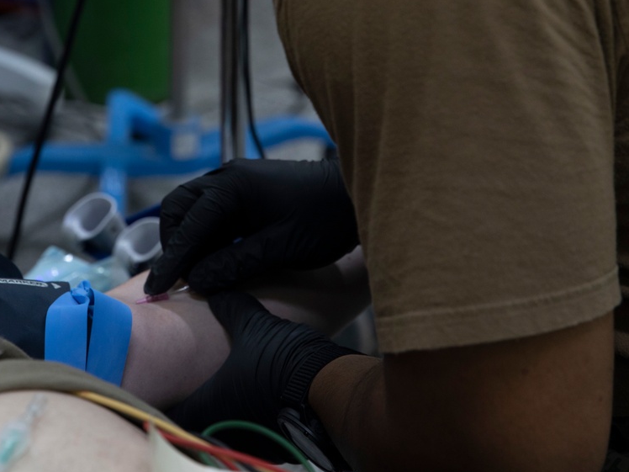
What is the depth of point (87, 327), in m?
1.07
